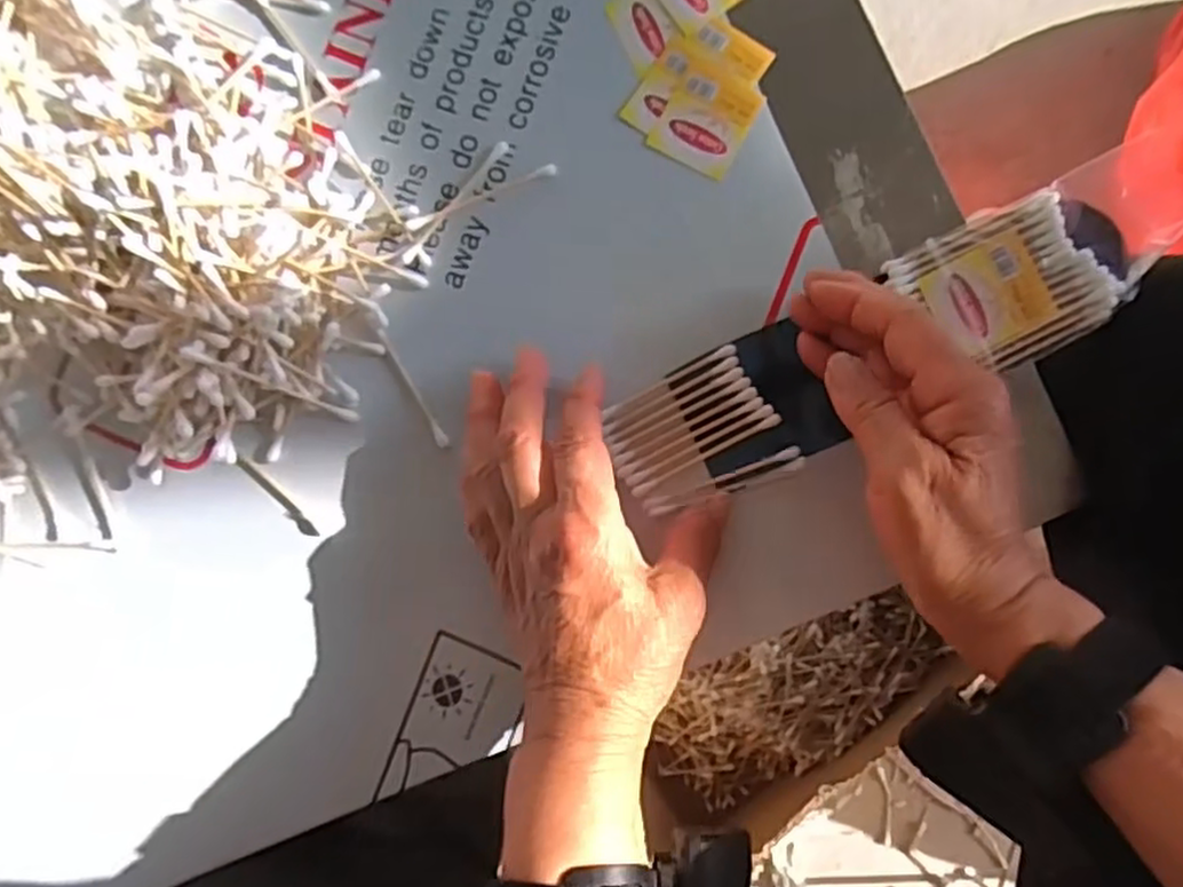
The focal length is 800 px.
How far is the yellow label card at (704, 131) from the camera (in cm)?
36.3
